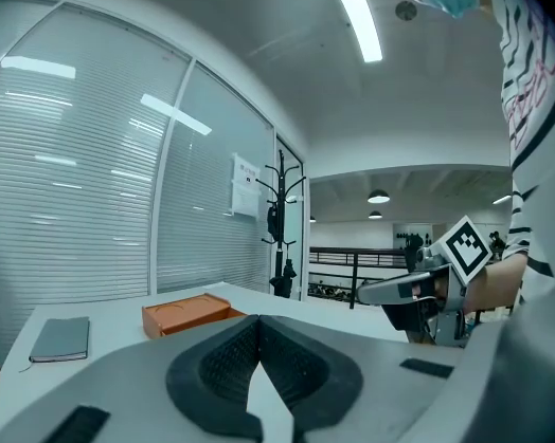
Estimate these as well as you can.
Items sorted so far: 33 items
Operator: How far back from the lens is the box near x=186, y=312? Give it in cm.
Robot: around 37.8 centimetres
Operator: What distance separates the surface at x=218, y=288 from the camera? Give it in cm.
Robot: around 85.4 centimetres
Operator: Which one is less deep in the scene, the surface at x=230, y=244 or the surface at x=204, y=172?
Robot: the surface at x=204, y=172
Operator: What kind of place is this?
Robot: It looks like an indoor office or workspace with glass walls and blinds.
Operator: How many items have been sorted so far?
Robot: So far, 33 items have been sorted.
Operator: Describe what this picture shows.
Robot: A gripper with dark jaws is held over a white table with a grey notebook and an orange-brown box, while a person in a striped top holds a device with a black-and-white marker on the right.
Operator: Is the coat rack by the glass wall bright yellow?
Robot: No, it's black.
